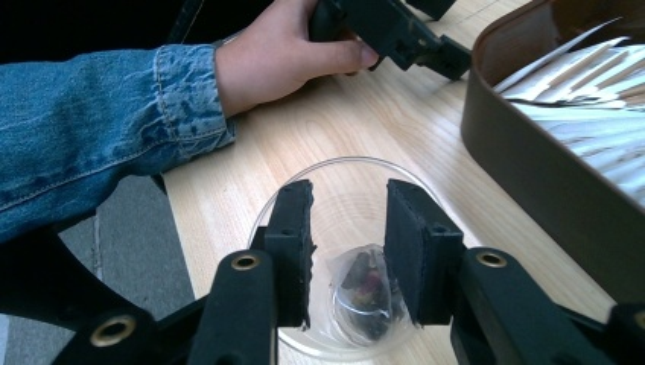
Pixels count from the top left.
### Which is farther from the spot the photo was taken from, the point at [505, 44] or the point at [256, 152]?
the point at [256, 152]

### which one closer to camera, the point at [34, 196] or the point at [481, 260]?
the point at [481, 260]

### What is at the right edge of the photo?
A brown container of paper-wrapped items

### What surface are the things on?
They are on a light wooden table.

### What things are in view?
Clear round dish, small plastic bag, brown container, paper-wrapped items, hand, denim sleeve, black grippers

